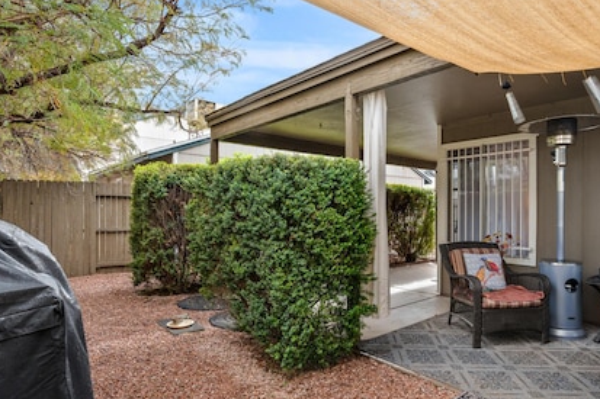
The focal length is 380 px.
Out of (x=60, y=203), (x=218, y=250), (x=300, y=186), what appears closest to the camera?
(x=300, y=186)

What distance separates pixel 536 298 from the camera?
3494mm

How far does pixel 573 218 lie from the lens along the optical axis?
4.35 m

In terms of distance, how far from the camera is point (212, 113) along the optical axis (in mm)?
7062

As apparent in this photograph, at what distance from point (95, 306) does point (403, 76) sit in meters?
4.91

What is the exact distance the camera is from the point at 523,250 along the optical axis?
4844 mm

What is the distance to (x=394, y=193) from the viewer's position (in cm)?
876

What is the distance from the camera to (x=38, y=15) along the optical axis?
285cm

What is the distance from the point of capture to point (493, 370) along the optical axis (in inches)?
113

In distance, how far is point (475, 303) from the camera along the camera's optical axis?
11.3 ft

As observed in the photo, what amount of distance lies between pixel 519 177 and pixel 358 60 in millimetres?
2848

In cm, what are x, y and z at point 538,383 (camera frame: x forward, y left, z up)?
(259, -181, -140)

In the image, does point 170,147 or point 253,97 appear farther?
point 170,147

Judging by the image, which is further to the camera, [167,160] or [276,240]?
[167,160]

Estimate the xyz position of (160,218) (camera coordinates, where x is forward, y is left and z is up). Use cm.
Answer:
(612, 203, -31)

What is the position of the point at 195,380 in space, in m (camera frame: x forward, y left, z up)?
(3.05, 0.79, -1.43)

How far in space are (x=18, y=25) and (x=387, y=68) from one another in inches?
110

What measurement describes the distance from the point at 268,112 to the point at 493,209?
357 centimetres

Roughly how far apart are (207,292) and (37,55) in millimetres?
2346

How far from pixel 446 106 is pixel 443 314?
9.13 ft

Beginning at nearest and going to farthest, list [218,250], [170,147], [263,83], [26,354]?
[26,354] → [218,250] → [263,83] → [170,147]

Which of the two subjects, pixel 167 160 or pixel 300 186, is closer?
pixel 300 186

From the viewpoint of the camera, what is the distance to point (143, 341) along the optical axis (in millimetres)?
3999
